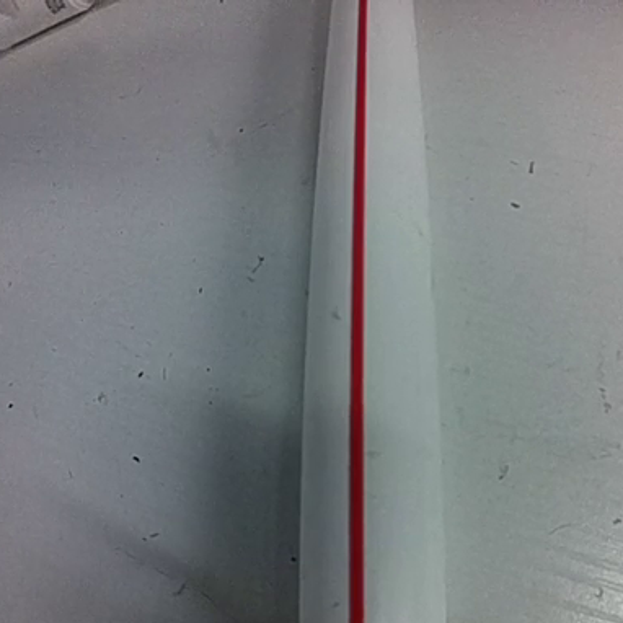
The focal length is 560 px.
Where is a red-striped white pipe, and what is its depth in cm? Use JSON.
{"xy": [372, 607], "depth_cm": 9.7}
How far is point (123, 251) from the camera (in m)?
0.15
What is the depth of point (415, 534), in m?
0.10
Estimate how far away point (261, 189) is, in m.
0.14
